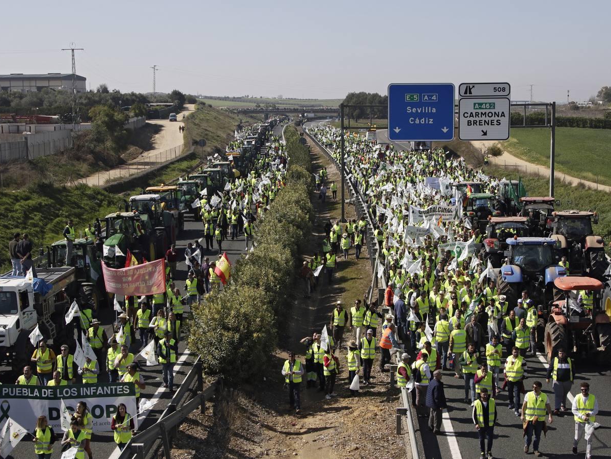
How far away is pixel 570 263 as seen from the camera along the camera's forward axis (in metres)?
21.4

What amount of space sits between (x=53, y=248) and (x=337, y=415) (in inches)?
426

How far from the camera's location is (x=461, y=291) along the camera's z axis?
1822cm

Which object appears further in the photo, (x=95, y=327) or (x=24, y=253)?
(x=24, y=253)

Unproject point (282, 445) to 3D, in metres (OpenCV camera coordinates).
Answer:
(-0.43, 4.02, 14.51)

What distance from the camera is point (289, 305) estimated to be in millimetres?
24232

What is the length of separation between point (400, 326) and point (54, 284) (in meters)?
8.51

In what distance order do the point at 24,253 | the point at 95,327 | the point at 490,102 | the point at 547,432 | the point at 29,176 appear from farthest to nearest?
the point at 29,176 > the point at 490,102 > the point at 24,253 > the point at 95,327 > the point at 547,432

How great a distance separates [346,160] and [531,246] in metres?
45.3

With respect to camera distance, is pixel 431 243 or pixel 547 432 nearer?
pixel 547 432

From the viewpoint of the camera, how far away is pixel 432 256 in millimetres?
22684

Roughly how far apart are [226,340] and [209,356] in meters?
0.50

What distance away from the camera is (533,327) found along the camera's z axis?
16.4 meters

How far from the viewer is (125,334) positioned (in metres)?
16.2

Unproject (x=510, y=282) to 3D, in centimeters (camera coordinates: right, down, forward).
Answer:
(500, 130, 1883)

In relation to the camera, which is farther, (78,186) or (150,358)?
(78,186)

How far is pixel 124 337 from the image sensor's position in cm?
1610

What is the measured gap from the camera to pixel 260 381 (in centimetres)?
1738

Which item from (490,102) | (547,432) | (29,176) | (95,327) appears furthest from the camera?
(29,176)

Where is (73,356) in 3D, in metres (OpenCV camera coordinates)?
(-4.26, 2.32, 14.36)

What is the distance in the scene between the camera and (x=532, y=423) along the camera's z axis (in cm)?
1166

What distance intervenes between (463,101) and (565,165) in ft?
126

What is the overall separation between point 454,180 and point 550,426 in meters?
27.4
